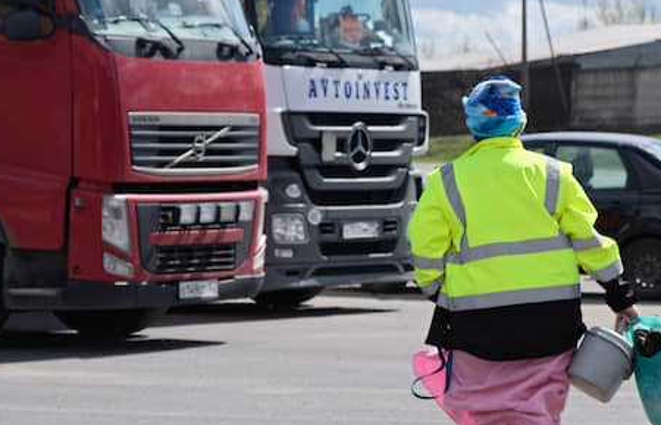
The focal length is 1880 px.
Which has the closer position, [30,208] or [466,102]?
[466,102]

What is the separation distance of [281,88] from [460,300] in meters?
9.57

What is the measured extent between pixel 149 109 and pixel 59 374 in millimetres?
2059

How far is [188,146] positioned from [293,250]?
8.97ft

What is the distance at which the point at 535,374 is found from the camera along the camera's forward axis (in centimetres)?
678

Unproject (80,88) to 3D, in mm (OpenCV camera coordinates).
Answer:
(-1763, -869, 13195)

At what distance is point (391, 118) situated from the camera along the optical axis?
17.1 meters

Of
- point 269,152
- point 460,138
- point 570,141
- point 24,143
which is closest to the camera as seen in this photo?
point 24,143

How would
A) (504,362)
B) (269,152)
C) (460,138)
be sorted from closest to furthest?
(504,362) < (269,152) < (460,138)

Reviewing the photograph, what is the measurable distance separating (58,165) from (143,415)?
3.24m

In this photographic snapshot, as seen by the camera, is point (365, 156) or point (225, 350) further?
point (365, 156)

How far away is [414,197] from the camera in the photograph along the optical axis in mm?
17545

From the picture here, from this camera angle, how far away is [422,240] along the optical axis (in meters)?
6.82

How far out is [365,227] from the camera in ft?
55.3

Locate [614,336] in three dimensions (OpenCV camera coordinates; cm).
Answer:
(102, 44, 678)

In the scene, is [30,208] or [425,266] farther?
[30,208]

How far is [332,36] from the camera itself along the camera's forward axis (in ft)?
55.0

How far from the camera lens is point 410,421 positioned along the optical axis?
10284 millimetres

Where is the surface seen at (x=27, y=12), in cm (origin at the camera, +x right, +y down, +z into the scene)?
(-213, -140, 1314)

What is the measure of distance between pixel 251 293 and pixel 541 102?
6360 centimetres

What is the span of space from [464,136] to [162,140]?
60277 millimetres

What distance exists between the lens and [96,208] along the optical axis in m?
13.2

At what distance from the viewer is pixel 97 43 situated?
13185mm
